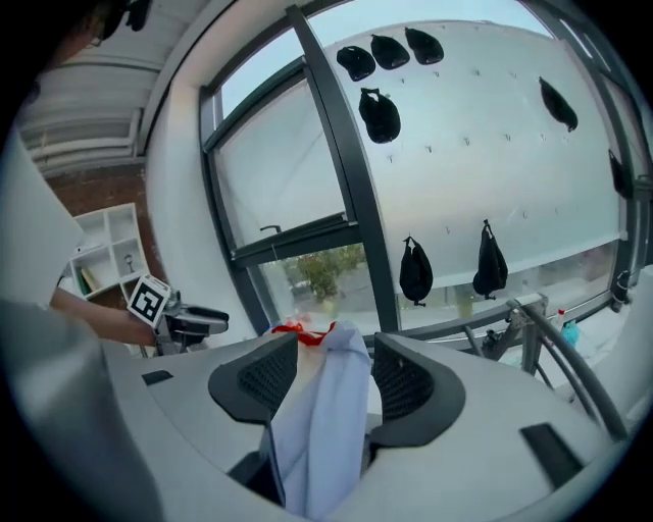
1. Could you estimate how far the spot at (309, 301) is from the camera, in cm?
I'd say 86.7 centimeters.
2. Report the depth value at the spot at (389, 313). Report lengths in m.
Maybe 0.576 meters.
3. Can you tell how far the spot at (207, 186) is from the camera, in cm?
That's 78.1 centimeters.
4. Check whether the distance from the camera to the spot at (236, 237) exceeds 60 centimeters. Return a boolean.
True
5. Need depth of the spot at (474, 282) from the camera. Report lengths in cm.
About 50.2 centimeters.
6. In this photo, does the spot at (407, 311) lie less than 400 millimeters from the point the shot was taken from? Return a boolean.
False
